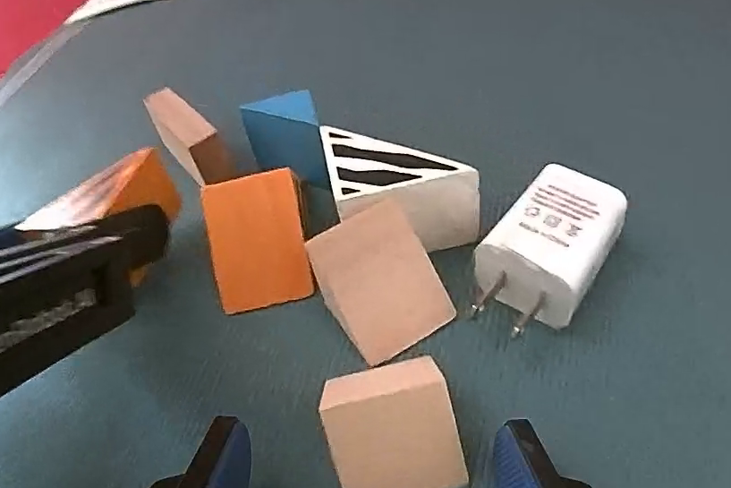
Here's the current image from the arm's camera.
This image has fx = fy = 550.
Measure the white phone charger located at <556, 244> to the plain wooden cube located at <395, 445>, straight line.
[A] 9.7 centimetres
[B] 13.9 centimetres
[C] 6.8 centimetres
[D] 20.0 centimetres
[C] 6.8 centimetres
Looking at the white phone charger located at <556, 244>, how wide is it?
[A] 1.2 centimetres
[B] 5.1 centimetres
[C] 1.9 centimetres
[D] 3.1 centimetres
[D] 3.1 centimetres
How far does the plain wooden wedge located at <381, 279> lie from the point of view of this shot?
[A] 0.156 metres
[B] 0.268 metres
[A] 0.156 metres
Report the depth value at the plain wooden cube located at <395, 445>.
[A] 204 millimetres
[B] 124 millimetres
[B] 124 millimetres
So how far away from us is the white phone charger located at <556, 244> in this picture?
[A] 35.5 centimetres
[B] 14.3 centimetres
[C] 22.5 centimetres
[B] 14.3 centimetres
